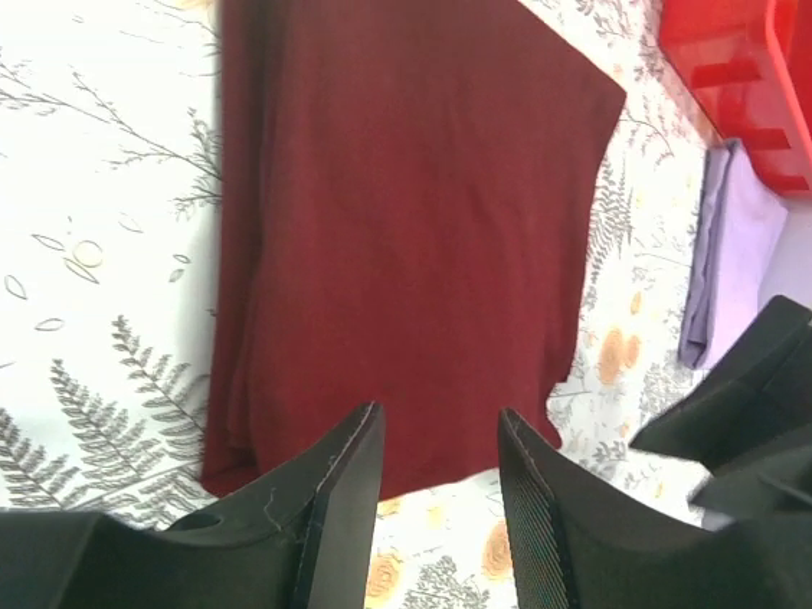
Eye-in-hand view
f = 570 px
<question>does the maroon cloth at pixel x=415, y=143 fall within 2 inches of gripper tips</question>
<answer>no</answer>
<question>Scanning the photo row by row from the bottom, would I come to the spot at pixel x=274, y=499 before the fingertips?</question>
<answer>yes</answer>
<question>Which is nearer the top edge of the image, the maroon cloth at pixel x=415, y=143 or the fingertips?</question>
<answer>the maroon cloth at pixel x=415, y=143</answer>
